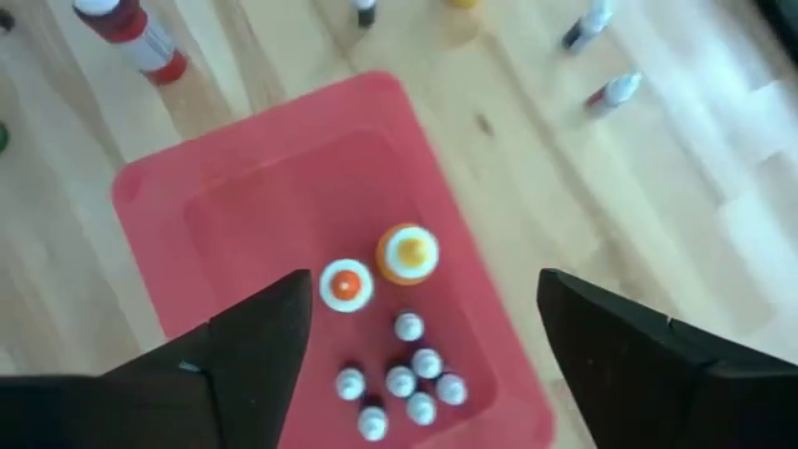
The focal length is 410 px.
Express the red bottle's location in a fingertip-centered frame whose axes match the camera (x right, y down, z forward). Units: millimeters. -180, -144, 134
